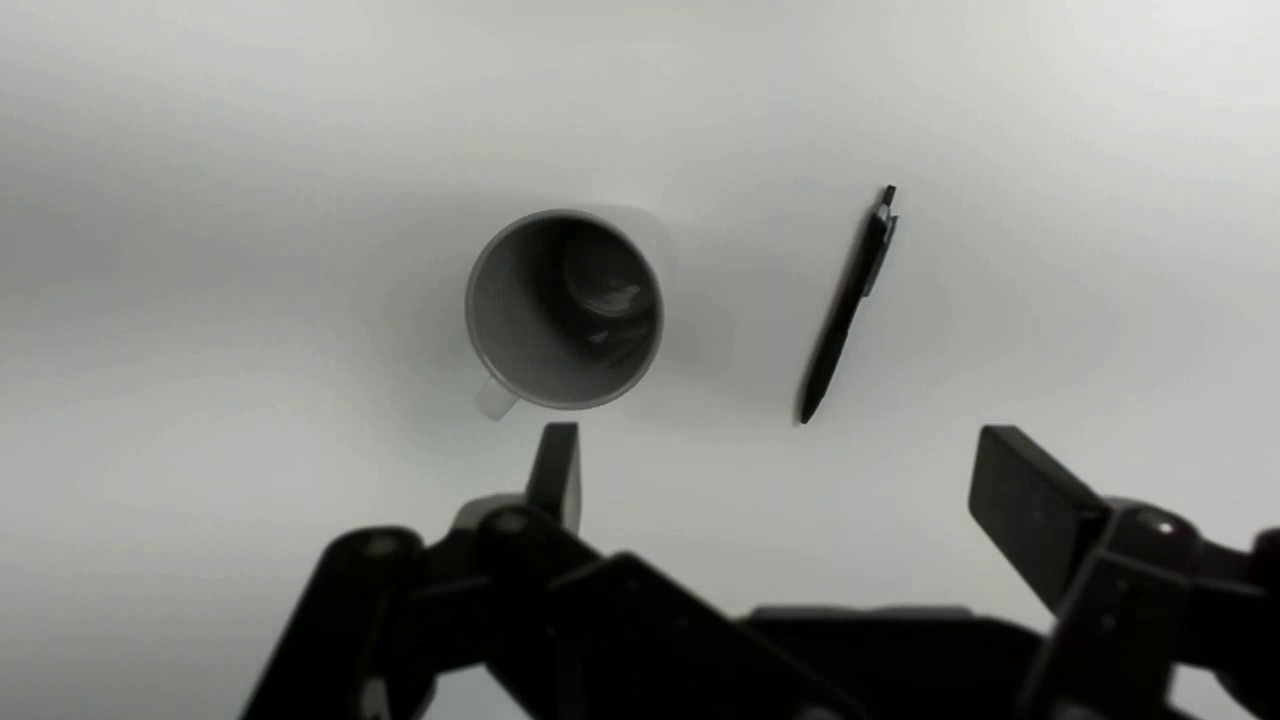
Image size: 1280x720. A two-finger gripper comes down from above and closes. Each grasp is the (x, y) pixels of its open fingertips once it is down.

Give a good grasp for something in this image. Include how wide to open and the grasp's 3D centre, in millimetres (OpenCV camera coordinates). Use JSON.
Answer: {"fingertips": [[622, 295], [705, 291]], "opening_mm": 36, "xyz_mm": [9, -31, 323]}

